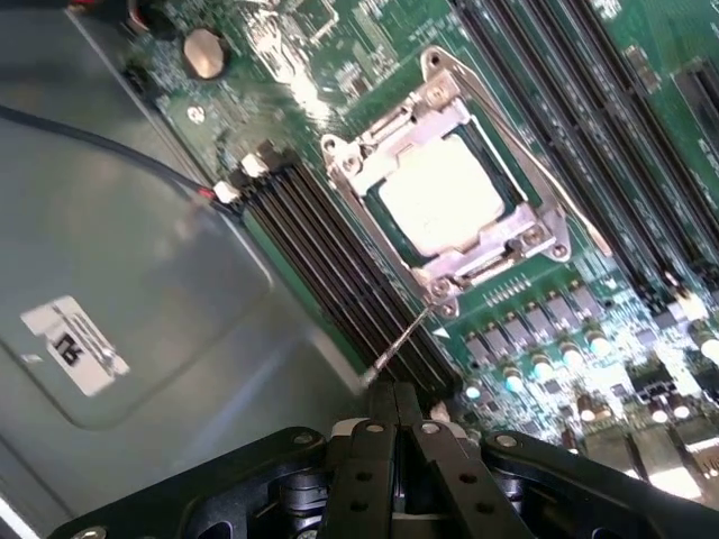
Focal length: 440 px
From the image, the width of the white label @ column 75, row 343 is estimated at 0.015 m.
A ruler laid along the white label @ column 75, row 343 would read about 0.031 m.
The straight-line distance between the motherboard @ column 498, row 165 and the white label @ column 75, row 343 is 0.165 m.
